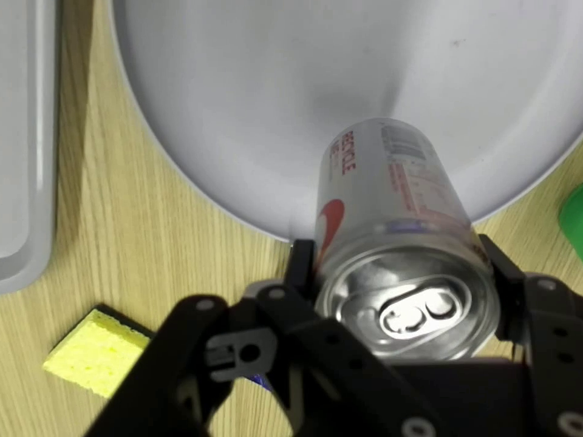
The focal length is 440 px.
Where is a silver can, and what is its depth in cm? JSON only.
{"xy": [404, 272], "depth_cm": 13.0}
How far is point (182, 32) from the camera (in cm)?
22.9
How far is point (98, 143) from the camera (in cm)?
26.5
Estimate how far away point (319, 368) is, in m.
0.08
